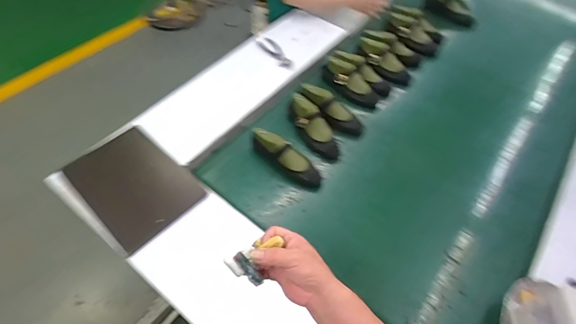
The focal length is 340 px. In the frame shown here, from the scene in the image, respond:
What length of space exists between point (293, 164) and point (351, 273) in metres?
0.324

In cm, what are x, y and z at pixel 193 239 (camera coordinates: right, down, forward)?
(-22.8, 18.6, 81.1)

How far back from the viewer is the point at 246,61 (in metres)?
1.294

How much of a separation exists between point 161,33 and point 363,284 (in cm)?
248.5

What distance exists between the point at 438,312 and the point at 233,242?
490mm

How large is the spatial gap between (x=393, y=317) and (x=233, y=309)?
35.0 centimetres

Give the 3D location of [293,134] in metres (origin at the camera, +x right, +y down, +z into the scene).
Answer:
(0.017, -0.086, 1.054)

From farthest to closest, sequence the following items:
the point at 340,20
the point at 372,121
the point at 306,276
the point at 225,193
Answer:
the point at 340,20 → the point at 372,121 → the point at 225,193 → the point at 306,276

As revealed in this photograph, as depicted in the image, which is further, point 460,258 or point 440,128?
point 440,128

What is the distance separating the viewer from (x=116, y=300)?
1.498 meters

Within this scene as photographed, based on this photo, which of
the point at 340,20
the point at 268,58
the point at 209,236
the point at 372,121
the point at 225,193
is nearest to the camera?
the point at 209,236

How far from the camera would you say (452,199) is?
42.32 inches

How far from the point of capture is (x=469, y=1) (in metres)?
1.538

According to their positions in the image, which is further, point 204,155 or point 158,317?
point 158,317

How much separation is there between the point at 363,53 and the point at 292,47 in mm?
341

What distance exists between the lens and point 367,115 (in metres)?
1.097

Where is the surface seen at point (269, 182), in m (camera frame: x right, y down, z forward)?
(-0.054, 0.058, 0.965)

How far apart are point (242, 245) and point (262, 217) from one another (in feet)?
0.361

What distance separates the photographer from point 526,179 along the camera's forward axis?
3.611ft

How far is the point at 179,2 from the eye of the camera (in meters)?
2.599

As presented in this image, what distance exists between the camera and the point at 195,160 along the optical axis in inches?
38.75

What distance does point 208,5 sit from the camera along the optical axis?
2.576 meters

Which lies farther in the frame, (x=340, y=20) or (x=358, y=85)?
(x=340, y=20)
